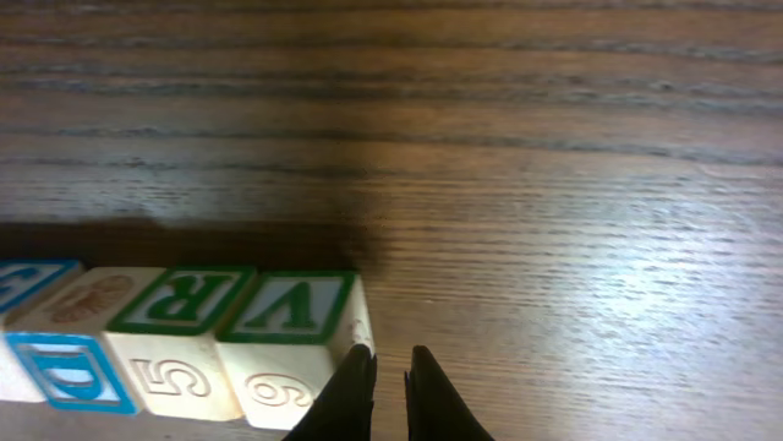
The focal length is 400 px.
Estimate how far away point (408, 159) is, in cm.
9.7
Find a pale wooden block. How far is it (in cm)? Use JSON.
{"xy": [58, 343], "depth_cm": 9.9}
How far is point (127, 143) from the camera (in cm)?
10.7
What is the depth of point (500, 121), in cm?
8.9
